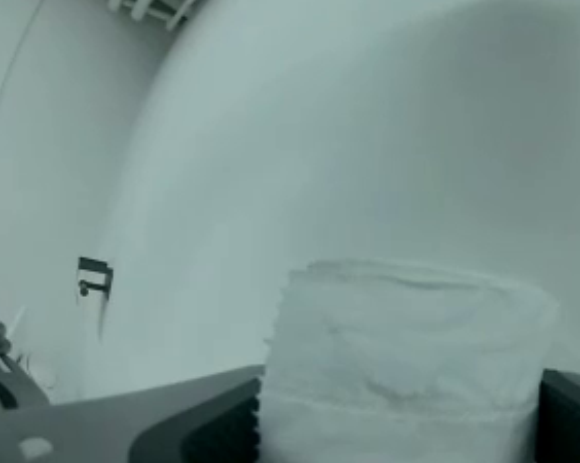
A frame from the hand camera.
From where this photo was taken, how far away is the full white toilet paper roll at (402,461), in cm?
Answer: 4.6 centimeters from the camera.
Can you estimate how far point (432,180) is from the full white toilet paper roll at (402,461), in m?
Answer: It's about 0.157 meters.
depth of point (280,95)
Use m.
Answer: About 0.358 meters from the camera.
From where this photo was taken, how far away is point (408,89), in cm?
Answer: Somewhere near 20.2 centimeters.
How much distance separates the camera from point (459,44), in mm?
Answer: Looks like 174 millimeters.
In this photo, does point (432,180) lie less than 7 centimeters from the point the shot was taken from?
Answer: No.
